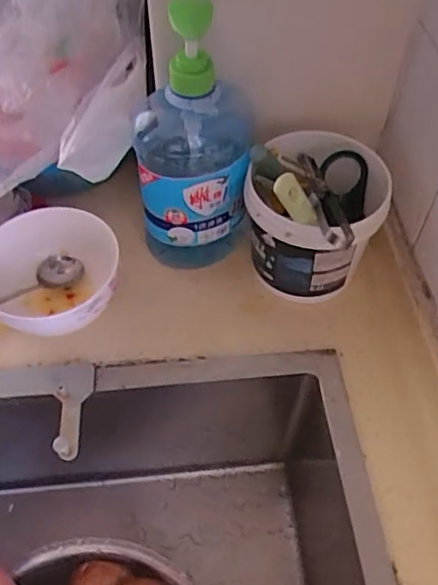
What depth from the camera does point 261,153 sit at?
1.640 ft

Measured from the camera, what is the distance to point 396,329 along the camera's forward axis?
19.83 inches

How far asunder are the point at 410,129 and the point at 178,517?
0.47 m

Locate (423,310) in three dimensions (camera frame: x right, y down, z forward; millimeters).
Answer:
(179, 15, 496)

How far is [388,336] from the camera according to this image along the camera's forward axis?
50.5cm

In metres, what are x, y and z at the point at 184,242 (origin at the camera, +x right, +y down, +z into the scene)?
(-0.033, -0.049, 0.549)

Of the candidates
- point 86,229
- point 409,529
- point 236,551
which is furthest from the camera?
point 236,551

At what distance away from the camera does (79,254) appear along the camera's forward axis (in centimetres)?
56.5

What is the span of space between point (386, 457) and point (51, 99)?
45.8 centimetres

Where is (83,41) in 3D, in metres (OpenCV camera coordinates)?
(-0.140, -0.260, 0.582)

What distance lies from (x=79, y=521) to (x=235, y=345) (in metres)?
0.29

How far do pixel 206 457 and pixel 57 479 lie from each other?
16.9 centimetres

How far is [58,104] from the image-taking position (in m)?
0.57

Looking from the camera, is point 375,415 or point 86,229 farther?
point 86,229

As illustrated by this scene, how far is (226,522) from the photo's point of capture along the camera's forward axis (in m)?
0.64

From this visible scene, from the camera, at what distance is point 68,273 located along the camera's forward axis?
22.06 inches

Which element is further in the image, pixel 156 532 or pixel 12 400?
pixel 156 532

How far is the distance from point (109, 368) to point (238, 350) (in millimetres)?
119

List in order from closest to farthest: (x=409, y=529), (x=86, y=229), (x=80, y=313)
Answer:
(x=409, y=529), (x=80, y=313), (x=86, y=229)

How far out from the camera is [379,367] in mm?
500

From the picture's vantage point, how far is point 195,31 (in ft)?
1.30

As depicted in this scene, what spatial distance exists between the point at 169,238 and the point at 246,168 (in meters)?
0.10

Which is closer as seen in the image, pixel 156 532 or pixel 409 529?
pixel 409 529
